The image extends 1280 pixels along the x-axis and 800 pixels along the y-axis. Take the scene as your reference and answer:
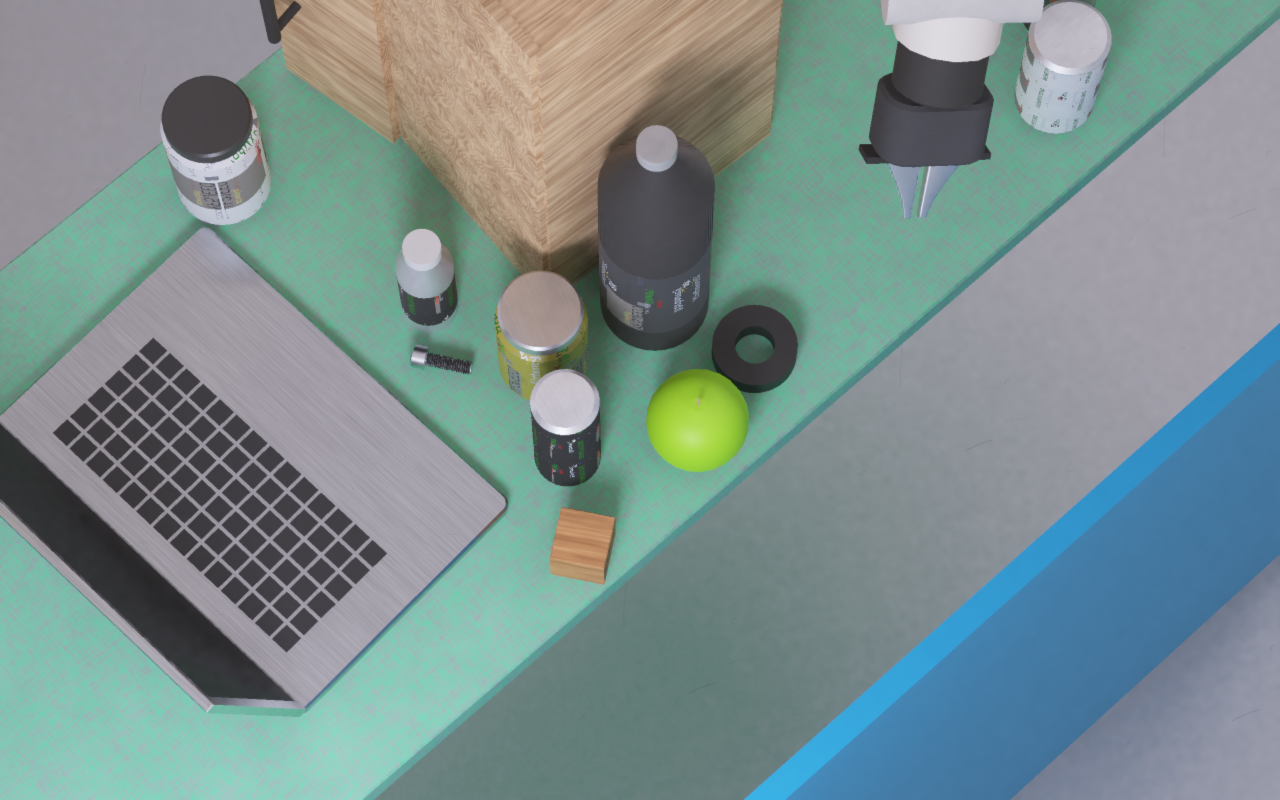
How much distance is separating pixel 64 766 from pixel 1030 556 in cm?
76.0

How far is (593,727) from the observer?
3688mm

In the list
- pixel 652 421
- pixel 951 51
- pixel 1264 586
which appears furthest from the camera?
pixel 1264 586

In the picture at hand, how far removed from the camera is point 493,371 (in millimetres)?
2891

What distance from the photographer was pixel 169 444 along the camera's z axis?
285.7cm

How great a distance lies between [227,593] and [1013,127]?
0.75 m

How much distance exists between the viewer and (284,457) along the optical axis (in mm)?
2854

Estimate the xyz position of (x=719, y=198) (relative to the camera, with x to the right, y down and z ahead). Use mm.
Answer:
(65, -164, 2943)

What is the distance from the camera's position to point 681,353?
2.90m

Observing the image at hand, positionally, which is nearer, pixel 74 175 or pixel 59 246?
pixel 59 246

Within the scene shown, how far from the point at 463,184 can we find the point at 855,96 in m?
0.34

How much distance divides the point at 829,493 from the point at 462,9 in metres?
1.33

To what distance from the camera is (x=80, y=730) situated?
2791 mm

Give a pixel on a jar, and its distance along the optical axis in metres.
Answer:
(215, 150), 2.807 metres

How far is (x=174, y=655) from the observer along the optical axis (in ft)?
8.59

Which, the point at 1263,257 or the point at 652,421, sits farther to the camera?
the point at 1263,257

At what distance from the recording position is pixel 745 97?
2845mm

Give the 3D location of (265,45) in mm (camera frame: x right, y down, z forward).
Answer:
(-410, -388, 3947)
